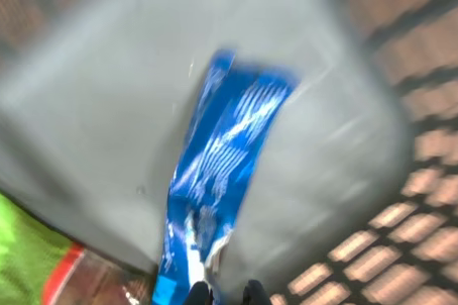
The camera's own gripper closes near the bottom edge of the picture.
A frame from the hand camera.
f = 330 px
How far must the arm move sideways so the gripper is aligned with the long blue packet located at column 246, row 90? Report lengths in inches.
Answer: Around 0.6 inches to the right.
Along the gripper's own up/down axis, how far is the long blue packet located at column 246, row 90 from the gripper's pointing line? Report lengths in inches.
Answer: Moving 1.4 inches up aligns it.
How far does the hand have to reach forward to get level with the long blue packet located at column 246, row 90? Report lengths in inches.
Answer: 5.4 inches.
